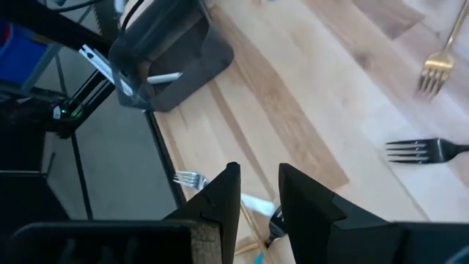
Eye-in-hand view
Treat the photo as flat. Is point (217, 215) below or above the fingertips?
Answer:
Below
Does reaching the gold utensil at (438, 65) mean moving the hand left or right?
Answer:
Right
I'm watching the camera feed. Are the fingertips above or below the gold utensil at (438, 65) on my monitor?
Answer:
Below
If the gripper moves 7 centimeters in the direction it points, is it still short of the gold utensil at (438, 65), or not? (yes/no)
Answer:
Yes
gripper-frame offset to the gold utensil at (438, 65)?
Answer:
Right by 20.5 centimeters / up by 3.4 centimeters / forward by 17.0 centimeters
